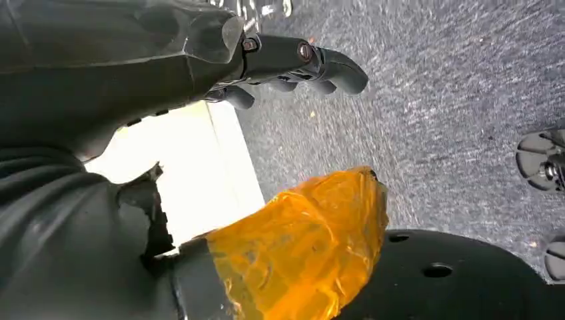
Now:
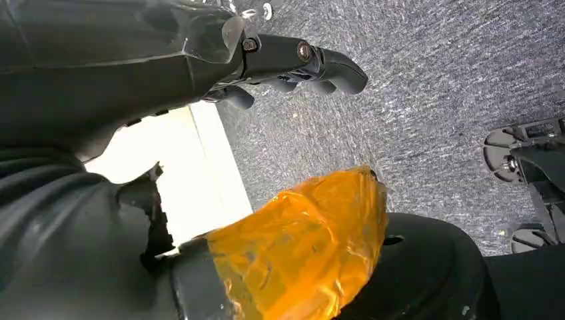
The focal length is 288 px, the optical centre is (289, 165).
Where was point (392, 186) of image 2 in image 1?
[412, 190]
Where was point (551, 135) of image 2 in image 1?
out of view
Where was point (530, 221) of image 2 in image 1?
out of view
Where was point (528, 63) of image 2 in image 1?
out of view
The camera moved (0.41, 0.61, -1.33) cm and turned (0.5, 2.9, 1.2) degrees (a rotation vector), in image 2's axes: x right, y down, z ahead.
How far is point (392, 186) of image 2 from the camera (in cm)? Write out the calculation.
Same point in image 1: (412, 190)
Lens distortion: small
With the camera's turn undone = (412, 190) rotated by (-0.5, -2.9, -1.2) degrees = (396, 190)
Parallax in x = 396 − 392 = 4 px, too small to triangulate
Estimated depth ≈ 54.9 cm
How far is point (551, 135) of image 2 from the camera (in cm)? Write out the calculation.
Same point in image 1: out of view, so can't triangulate
Estimated depth ≈ 35.3 cm
